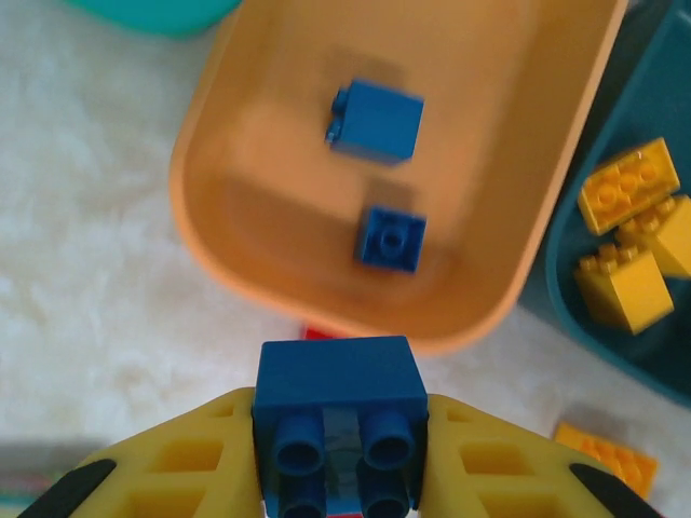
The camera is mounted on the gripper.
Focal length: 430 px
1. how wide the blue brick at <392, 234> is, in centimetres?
3.4 centimetres
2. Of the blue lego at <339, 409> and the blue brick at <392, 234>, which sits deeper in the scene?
the blue brick
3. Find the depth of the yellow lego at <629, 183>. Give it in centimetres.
25.4 centimetres
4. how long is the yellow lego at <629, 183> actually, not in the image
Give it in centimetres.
6.5 centimetres
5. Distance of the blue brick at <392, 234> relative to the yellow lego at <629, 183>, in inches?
6.0 inches
